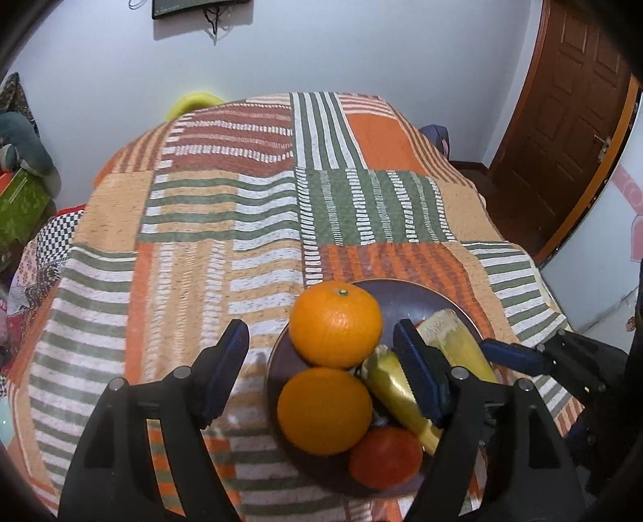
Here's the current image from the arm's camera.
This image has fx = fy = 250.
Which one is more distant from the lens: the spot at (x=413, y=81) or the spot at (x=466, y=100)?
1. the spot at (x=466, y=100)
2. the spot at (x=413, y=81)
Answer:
1. the spot at (x=466, y=100)
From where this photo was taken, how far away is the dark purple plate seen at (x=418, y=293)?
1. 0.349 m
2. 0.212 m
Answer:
2. 0.212 m
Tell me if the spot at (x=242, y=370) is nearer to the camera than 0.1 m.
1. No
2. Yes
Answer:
1. No
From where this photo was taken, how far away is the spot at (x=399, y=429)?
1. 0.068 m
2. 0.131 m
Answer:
2. 0.131 m
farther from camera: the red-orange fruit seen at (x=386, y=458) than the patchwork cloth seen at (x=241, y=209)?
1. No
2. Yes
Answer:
1. No
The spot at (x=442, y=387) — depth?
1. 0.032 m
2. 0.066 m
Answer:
2. 0.066 m
